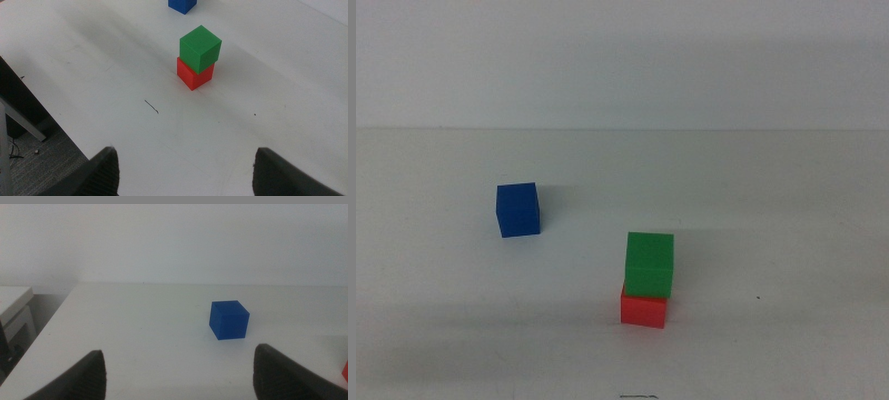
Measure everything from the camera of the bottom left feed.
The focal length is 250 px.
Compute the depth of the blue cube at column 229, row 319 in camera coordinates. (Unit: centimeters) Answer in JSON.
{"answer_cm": 42.2}

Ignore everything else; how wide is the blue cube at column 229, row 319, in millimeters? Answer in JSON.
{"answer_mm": 74}

